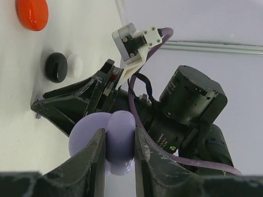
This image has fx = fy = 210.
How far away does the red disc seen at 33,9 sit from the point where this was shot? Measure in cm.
25.2 centimeters
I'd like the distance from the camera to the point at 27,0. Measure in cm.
24.6 centimeters
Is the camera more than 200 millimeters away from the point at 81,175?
No
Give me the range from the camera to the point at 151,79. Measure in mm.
955 millimeters
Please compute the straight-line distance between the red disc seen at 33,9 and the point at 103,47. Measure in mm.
391 millimeters
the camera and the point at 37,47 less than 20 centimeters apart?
No
